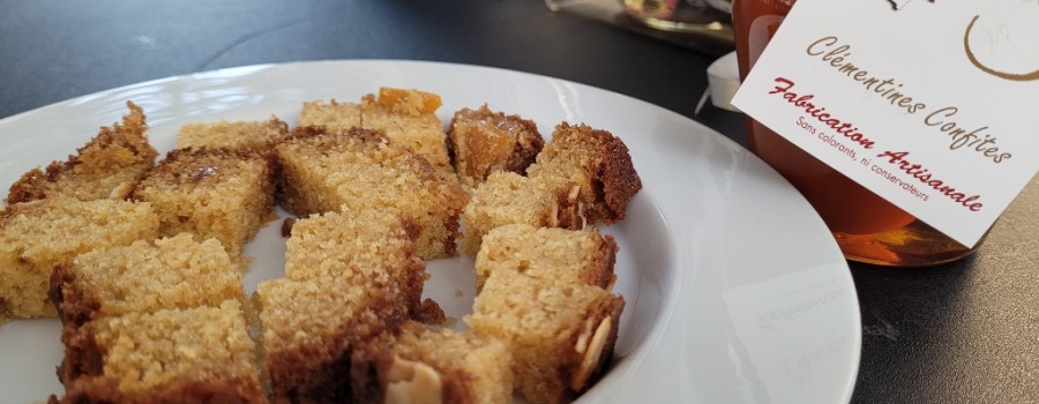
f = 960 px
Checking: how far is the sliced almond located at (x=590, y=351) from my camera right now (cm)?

17.9cm

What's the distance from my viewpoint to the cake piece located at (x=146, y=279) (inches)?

7.7in

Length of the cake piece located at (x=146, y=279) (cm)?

3.9cm

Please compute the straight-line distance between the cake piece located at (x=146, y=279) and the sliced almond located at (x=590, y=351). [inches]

3.6in

